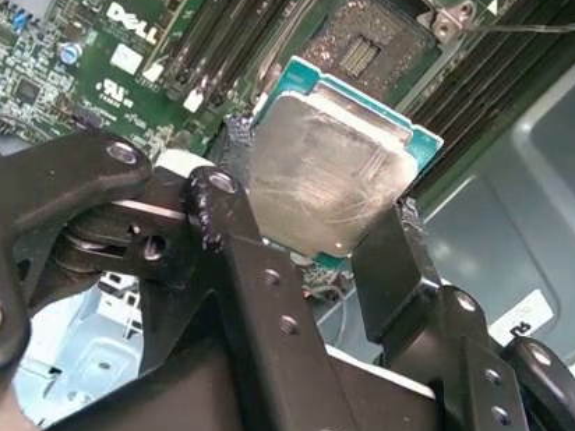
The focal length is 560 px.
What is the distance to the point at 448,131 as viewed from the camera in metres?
0.30

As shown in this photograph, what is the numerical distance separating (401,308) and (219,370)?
61 mm

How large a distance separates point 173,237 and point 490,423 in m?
0.06

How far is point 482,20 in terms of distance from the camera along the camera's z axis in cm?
26.8

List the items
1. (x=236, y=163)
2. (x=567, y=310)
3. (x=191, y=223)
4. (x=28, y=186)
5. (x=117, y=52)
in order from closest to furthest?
(x=28, y=186) < (x=191, y=223) < (x=236, y=163) < (x=567, y=310) < (x=117, y=52)

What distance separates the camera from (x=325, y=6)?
0.26 meters

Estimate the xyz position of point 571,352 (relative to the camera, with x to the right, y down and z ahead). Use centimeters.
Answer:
(10.3, 5.0, 20.1)

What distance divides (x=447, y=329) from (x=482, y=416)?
0.03 metres

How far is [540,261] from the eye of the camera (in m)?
0.24

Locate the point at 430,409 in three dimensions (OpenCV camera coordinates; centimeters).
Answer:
(2.3, 3.1, 8.8)

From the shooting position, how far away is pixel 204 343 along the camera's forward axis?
0.08 m

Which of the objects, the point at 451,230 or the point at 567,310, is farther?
the point at 451,230

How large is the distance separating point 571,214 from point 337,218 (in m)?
0.14

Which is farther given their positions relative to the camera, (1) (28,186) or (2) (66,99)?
(2) (66,99)

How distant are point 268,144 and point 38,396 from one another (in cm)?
24.3

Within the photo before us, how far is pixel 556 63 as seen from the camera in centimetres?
28.1

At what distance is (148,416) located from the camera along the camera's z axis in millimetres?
63

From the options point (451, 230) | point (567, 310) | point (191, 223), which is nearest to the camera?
point (191, 223)

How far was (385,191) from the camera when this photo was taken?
146 mm

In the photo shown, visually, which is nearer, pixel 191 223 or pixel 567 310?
pixel 191 223

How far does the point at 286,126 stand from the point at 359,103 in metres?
0.02

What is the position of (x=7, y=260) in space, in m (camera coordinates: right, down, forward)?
(-0.035, 0.006, 0.069)

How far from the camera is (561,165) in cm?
26.1
